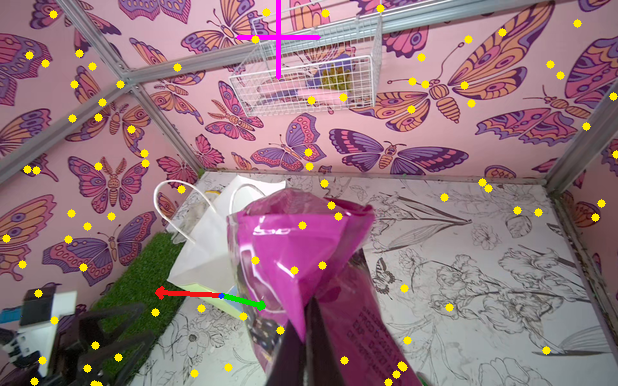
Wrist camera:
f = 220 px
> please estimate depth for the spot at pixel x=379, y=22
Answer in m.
0.398 m
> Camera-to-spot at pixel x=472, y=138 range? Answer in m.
0.553 m
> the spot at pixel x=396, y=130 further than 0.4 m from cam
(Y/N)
Y
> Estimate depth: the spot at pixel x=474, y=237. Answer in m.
0.510 m
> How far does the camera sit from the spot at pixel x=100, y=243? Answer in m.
0.673 m
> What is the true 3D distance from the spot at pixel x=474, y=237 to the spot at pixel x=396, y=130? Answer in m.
0.307 m
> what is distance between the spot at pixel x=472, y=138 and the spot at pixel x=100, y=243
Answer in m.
1.103 m
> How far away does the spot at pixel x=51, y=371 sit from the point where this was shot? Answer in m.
0.268 m
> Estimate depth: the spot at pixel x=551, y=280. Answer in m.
0.427 m
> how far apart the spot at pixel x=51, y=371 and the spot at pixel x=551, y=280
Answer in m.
0.815 m
